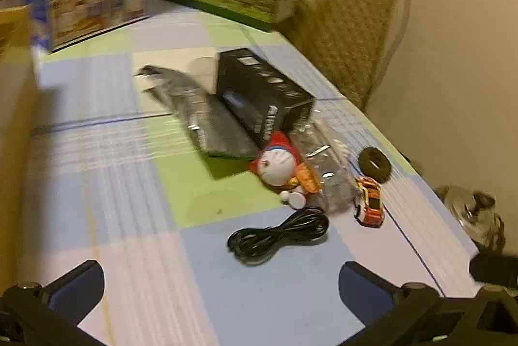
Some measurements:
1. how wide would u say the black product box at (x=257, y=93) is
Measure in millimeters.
74 mm
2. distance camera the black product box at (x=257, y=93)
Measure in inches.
14.9 in
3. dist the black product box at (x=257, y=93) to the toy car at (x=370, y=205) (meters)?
0.167 m
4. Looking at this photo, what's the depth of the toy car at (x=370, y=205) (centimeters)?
35.1 cm
